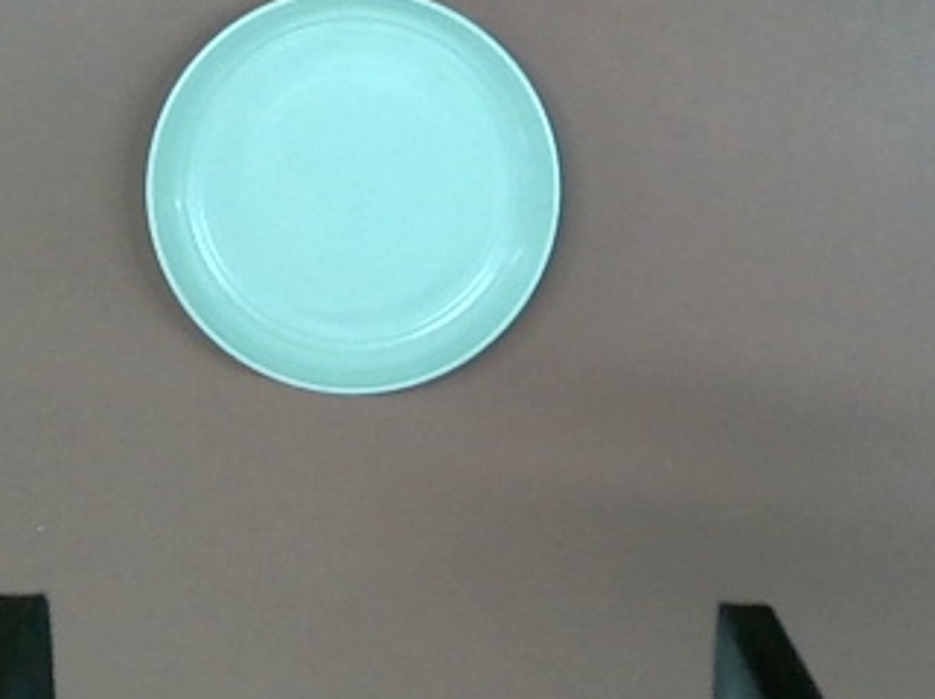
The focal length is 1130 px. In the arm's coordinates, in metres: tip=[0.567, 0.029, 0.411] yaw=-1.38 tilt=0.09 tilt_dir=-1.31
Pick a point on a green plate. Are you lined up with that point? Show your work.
Green plate: pixel (353, 182)
Where the gripper would land: (364, 248)
Gap right in the picture ≈ -0.005 m
Gap up in the picture ≈ 0.034 m
Picture right, in the arm's axes = (cos(yaw), sin(yaw)) = (cos(-1.38), sin(-1.38)) = (0.190, -0.982)
Picture up, in the arm's axes = (-sin(yaw), cos(yaw)) = (0.982, 0.190)
Move = gap right × picture right + gap up × picture up = -0.005 × (0.190, -0.982) + 0.034 × (0.982, 0.190) = (0.032, 0.011) m
Target = tip + move = (0.567, 0.029) + (0.032, 0.011) = (0.599, 0.040) m
Distance to move = √(0.032² + 0.011²) = 0.034 m
Lined up (within 0.02 m)? 0.034 ≥ 0.02, so no
